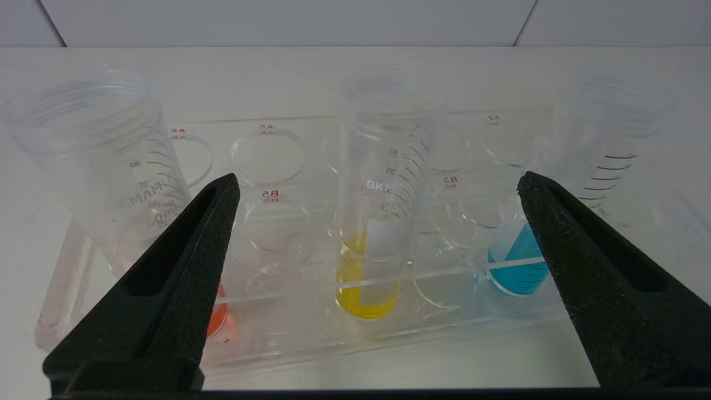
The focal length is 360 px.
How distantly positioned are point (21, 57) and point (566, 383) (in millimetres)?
420

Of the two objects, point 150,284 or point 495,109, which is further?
point 495,109

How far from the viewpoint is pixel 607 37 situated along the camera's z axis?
0.357 m

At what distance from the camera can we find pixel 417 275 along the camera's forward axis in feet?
0.664

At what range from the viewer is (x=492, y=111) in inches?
11.53

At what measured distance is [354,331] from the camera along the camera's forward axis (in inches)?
7.11

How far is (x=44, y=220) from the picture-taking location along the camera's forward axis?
0.655ft

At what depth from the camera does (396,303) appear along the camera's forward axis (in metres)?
0.192

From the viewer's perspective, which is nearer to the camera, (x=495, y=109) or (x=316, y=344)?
(x=316, y=344)

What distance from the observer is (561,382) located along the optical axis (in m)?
0.180

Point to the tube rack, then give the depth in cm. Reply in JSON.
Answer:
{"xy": [311, 333], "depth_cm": 17.6}

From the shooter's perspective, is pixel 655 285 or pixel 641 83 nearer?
pixel 655 285

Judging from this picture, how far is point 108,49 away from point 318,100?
175 mm

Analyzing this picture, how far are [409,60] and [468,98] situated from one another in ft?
0.208

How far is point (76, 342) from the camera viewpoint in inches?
2.51

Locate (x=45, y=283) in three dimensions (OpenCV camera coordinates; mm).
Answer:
(-156, 44, 180)

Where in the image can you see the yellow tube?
[371, 244]

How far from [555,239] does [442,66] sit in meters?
0.256

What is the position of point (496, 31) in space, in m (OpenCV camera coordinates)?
(0.135, -0.154, 0.332)
